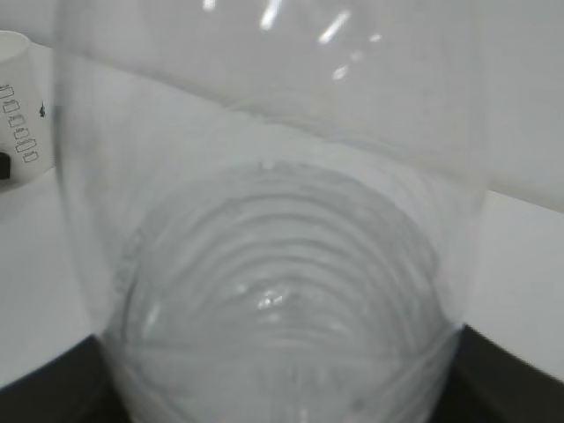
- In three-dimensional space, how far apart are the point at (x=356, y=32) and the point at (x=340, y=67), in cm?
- Looks like 3.2 cm.
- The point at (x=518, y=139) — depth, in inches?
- It's 14.3 in away.
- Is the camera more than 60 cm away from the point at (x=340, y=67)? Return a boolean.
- false
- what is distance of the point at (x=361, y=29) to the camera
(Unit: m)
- About 0.369 m.
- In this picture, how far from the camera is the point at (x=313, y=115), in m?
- Maybe 0.412 m.
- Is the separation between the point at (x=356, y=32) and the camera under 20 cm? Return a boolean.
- false
